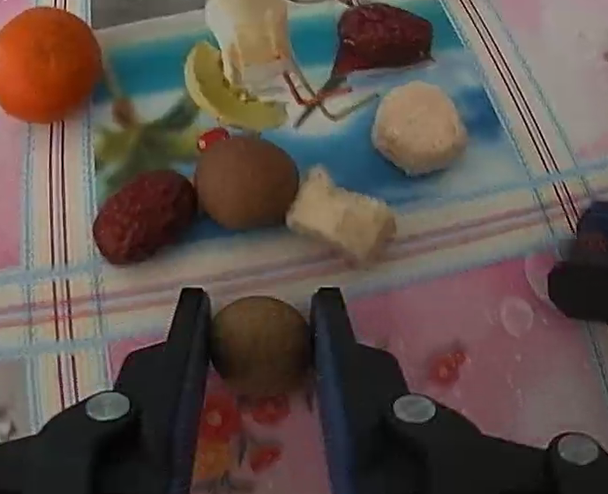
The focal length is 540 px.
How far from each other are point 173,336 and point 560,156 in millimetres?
126

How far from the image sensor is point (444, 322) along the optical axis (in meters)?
0.133

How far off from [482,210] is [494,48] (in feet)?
0.208

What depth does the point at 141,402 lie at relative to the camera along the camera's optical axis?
83mm

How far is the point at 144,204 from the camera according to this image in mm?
123

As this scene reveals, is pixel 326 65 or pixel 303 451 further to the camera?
pixel 326 65

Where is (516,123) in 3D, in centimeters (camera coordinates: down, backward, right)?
(-3.7, -15.7, 6.7)

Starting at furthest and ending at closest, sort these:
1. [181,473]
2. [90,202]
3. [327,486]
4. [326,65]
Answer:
[326,65] → [90,202] → [327,486] → [181,473]

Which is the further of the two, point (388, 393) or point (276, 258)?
point (276, 258)

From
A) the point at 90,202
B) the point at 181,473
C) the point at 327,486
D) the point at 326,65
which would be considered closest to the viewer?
the point at 181,473

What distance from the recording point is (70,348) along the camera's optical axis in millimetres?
123

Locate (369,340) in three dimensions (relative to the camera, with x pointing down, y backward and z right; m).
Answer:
(0.023, -0.130, 0.016)

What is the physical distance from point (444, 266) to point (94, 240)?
0.088 meters

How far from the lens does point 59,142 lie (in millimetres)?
143

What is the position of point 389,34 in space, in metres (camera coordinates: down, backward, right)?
(-0.062, -0.152, 0.026)

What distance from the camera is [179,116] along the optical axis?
0.149m

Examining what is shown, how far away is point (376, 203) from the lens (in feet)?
0.401

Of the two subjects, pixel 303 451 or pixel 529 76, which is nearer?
pixel 303 451

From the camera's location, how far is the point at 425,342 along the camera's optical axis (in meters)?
0.131

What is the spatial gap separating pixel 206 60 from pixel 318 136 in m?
0.043

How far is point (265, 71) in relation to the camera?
0.157 metres

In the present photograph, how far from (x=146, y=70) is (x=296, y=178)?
6.5cm

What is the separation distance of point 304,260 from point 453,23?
3.99 inches
